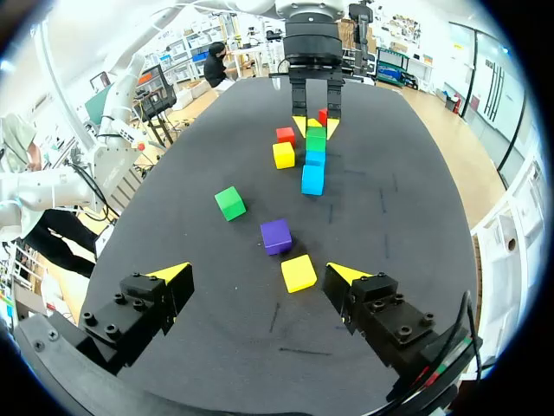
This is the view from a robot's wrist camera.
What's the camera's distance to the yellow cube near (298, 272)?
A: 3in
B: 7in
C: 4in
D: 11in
B
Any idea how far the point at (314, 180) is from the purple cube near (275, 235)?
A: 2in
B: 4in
B
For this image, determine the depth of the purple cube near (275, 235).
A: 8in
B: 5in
A
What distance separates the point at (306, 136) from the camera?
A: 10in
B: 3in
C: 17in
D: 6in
A
